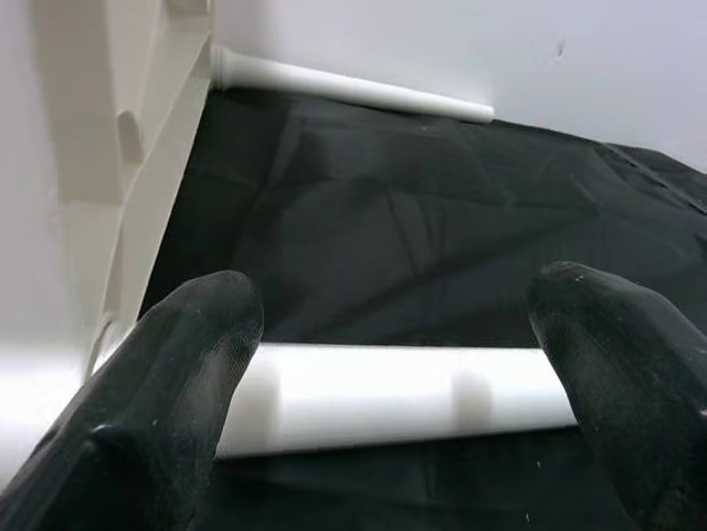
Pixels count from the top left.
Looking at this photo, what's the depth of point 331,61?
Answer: about 23.7 inches
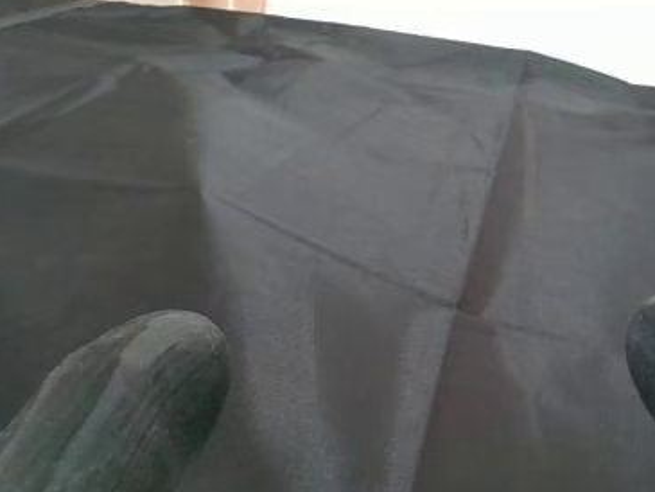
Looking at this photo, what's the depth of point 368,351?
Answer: about 7.6 inches
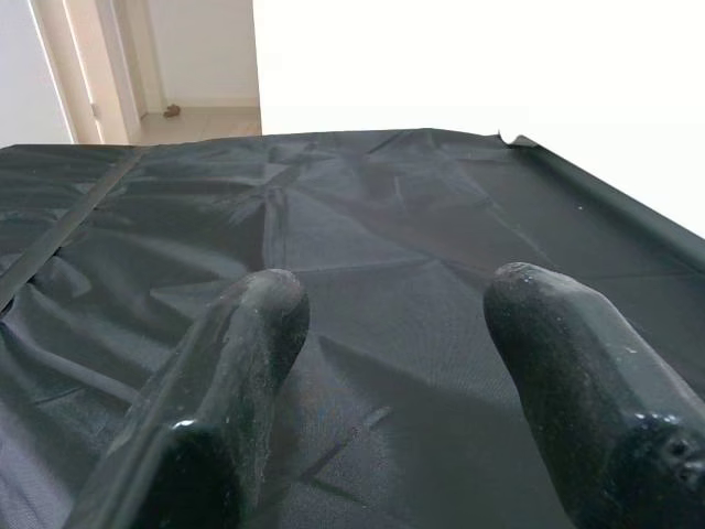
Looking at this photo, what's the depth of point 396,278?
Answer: about 10.0 inches
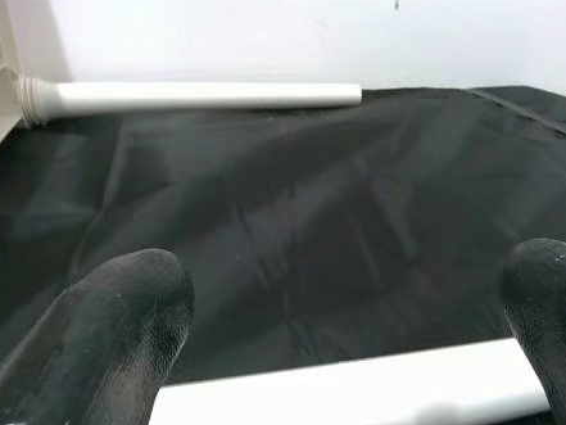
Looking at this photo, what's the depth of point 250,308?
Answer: about 10.6 inches
